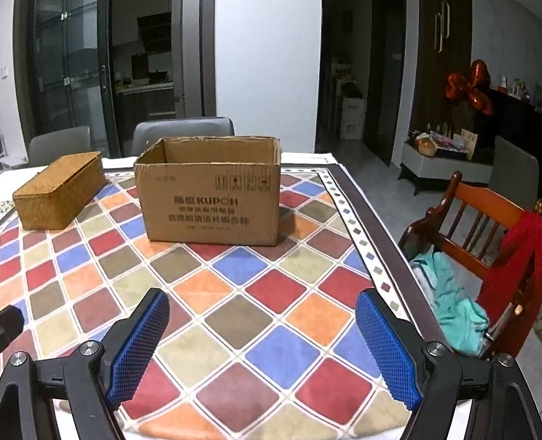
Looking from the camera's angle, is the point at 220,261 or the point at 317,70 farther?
the point at 317,70

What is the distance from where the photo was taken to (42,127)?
1533 mm

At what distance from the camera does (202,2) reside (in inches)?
45.79

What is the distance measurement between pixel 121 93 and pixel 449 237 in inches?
154.13

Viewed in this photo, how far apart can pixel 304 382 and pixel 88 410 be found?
27.5 cm

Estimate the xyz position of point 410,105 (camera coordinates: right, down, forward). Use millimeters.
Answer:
(1345, -1087, 2271)

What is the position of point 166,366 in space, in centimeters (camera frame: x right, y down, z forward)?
(-12.0, 17.2, 27.7)

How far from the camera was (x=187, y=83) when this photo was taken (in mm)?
1586

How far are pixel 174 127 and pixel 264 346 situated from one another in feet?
2.686

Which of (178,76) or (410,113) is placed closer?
(178,76)

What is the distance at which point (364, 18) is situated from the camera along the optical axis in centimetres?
287.2

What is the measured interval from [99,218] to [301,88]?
1326mm

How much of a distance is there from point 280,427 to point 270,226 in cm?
30.3

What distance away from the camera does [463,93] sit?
1.976 m

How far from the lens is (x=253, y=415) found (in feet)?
0.769

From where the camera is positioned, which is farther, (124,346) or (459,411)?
(459,411)

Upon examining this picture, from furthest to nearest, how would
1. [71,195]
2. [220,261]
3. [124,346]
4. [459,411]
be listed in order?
[71,195], [220,261], [459,411], [124,346]

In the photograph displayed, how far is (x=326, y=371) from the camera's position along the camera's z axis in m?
0.281

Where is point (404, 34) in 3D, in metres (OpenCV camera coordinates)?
(1.382, -1.874, 2.135)

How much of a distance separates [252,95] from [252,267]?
51.67 inches

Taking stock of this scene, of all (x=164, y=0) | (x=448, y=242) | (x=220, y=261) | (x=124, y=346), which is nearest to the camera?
(x=124, y=346)

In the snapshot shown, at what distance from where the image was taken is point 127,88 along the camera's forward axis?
314.8 cm

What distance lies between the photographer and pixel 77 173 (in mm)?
540
